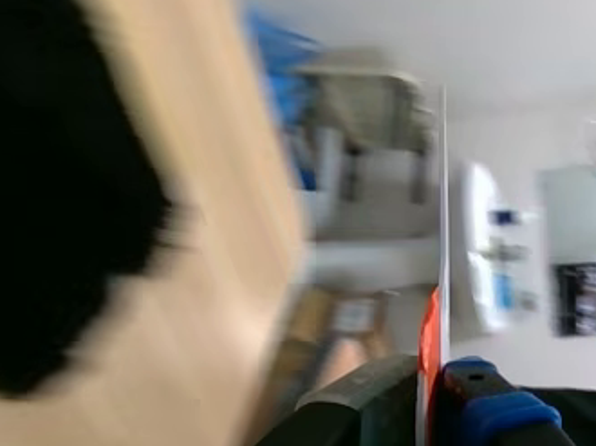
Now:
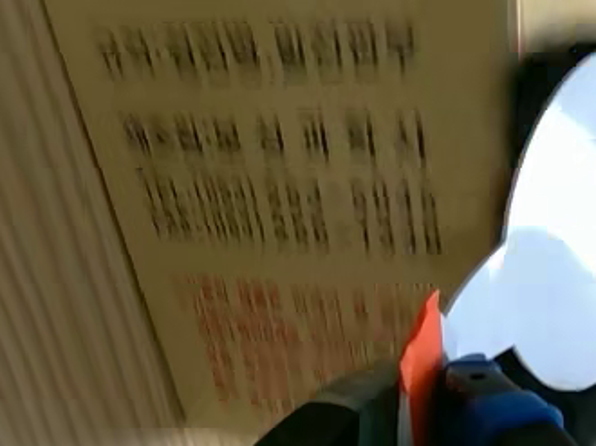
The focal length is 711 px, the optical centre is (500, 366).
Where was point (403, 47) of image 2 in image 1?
out of view
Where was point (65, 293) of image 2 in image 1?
out of view
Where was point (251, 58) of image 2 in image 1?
out of view
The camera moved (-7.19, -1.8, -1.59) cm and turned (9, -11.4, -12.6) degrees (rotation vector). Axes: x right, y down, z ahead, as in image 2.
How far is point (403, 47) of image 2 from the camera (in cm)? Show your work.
In image 1: out of view, so can't triangulate
Depth ≈ 12.0 cm
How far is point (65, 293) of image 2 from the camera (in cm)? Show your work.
In image 1: out of view, so can't triangulate
Depth ≈ 16.2 cm
